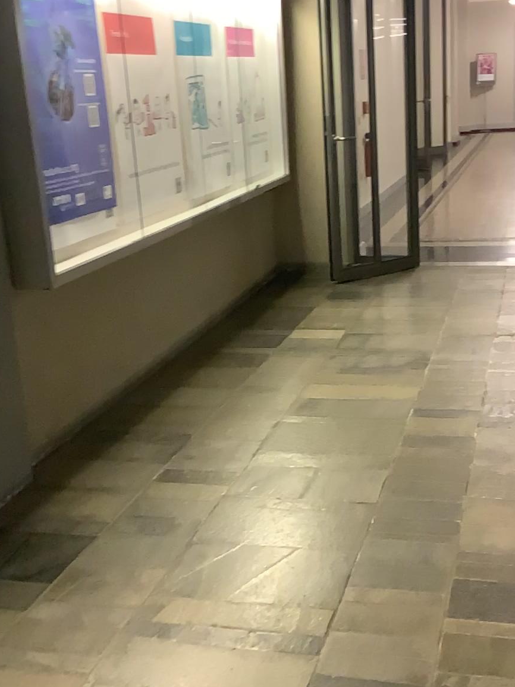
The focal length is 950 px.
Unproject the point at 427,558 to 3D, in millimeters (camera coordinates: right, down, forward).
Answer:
(536, 679, 2979)

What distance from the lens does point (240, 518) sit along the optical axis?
11.0ft

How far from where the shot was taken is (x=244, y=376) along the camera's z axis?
16.2ft

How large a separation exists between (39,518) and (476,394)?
82.4 inches

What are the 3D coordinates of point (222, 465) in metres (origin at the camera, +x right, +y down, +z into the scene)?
(-0.14, 0.49, 3.84)

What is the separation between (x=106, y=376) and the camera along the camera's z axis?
4614 millimetres

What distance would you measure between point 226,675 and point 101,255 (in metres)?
2.20

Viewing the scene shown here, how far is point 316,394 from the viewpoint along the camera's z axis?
15.0 feet

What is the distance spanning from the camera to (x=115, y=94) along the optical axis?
4534mm

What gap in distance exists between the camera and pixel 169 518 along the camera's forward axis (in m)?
3.41

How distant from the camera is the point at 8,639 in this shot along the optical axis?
2731 mm

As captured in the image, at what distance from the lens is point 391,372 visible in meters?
4.84

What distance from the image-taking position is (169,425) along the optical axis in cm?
435

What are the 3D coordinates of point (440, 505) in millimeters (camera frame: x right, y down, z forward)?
(649, 573, 3341)
